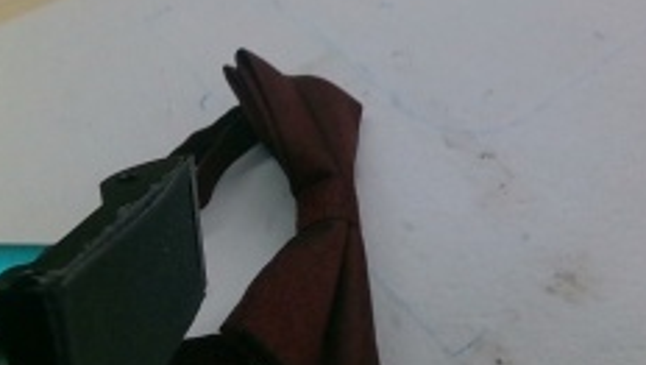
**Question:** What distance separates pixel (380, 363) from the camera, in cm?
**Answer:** 17.5 centimetres

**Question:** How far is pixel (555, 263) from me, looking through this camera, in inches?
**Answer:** 7.3 inches

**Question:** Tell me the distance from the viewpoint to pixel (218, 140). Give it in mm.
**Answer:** 225 millimetres

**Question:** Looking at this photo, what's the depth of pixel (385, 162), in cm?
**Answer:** 21.8 centimetres

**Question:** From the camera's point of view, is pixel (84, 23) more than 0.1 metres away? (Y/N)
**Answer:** Y

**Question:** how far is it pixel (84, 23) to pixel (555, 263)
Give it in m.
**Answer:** 0.237 metres

